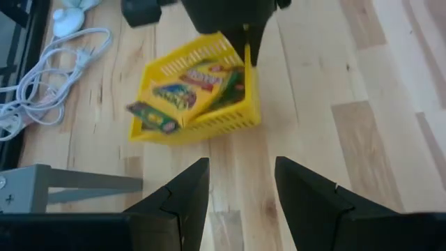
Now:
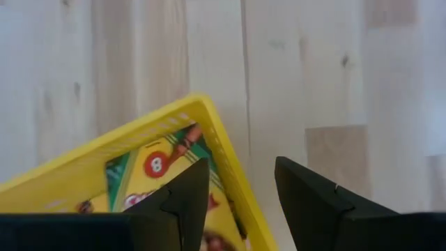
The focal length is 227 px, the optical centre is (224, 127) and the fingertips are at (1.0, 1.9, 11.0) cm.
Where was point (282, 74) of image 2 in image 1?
[311, 78]
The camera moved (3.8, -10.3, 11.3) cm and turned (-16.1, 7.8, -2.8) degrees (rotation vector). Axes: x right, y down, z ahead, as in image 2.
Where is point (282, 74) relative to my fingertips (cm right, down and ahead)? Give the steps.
Same point in image 1: (311, 78)
Lens distortion: small
Without the rotation = (311, 78) rotated by (16.1, -7.8, 2.8) degrees = (288, 13)
Parallax in y = 13 − 74 = -61 px
Pixels from centre = 13 − 127 = -114 px
Depth = (focal length × move down − pixels from centre × move ahead) ÷ parallax = (227 × (-10.3) − (-114) × 11.3) ÷ (-61) = (-2338.1 − (-1288.2)) ÷ (-61) = -1049.9 ÷ (-61) = 17.2 cm
Right of the camera = (x − centre x) × depth ÷ focal length = (282 − 224) × 17.2 ÷ 227 = 4.4 cm
Down from the camera = (y − centre y) × depth ÷ focal length = (74 − 127) × 17.2 ÷ 227 = -4.0 cm
From the fingertips = (right, down, depth) − fingertips = (4.4, -4.0, 17.2) − (1.0, 1.9, 11.0) = (3.4, -5.9, 6.2) cm
Between the fingers? no
